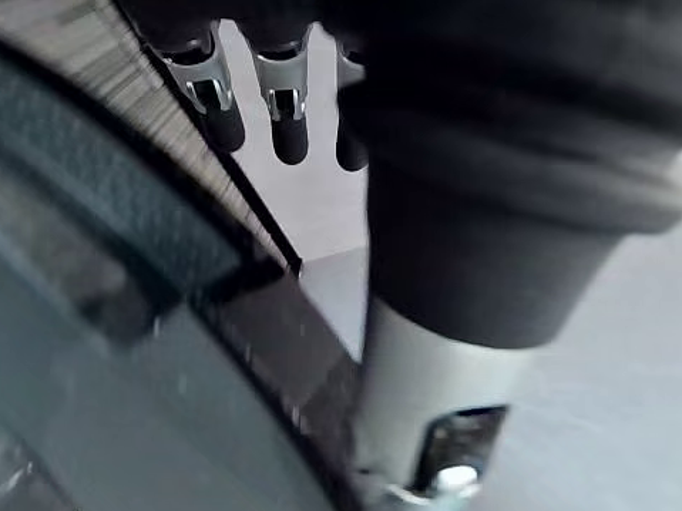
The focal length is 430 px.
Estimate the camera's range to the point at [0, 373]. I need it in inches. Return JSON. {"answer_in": 2.8}
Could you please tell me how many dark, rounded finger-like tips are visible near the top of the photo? Three
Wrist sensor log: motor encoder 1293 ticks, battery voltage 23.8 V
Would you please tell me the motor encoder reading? 1293 ticks
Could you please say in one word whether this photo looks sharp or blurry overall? Blurry
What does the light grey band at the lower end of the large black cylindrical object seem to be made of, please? Metal or smooth plastic
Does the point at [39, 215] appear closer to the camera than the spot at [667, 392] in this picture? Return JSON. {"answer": true}
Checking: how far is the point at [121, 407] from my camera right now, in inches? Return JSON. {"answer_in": 2.9}
